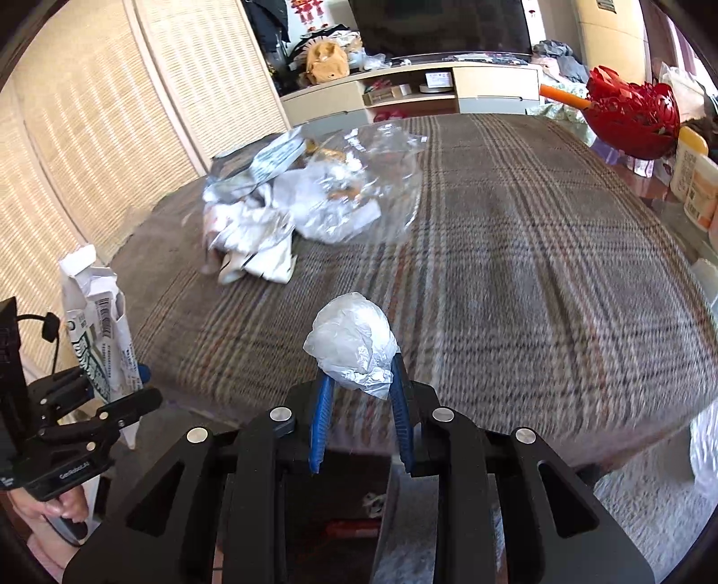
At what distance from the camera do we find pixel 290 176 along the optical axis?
0.221m

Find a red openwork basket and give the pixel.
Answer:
[633,117]

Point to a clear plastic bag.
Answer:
(332,202)

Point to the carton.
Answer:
(99, 324)

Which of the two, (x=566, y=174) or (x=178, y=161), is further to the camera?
(x=178, y=161)

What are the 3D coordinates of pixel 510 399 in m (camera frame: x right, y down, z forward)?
(0.071, 0.049, 0.110)

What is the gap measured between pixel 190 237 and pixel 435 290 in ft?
1.128

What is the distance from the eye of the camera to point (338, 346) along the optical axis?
4.33 inches

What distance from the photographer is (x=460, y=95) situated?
107.0cm

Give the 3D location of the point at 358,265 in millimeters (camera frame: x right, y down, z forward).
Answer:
(0, -22, 198)

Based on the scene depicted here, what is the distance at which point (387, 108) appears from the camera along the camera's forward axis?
4.378 feet

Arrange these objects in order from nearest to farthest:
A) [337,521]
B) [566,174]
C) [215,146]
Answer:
[566,174], [337,521], [215,146]

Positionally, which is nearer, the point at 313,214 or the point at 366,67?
the point at 313,214

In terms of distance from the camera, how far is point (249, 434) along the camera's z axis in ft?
0.219

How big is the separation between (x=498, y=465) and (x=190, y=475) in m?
0.083

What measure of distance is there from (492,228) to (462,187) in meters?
0.071

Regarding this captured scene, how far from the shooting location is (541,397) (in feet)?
0.344

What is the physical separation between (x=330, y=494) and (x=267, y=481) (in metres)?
0.453

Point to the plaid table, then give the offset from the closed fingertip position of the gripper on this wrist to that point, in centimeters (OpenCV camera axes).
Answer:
(516, 270), offset (10.0, -5.3, 2.7)

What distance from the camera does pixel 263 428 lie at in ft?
0.228

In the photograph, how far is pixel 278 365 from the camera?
0.158 m

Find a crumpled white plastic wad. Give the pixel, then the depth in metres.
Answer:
(350, 337), 0.110 metres
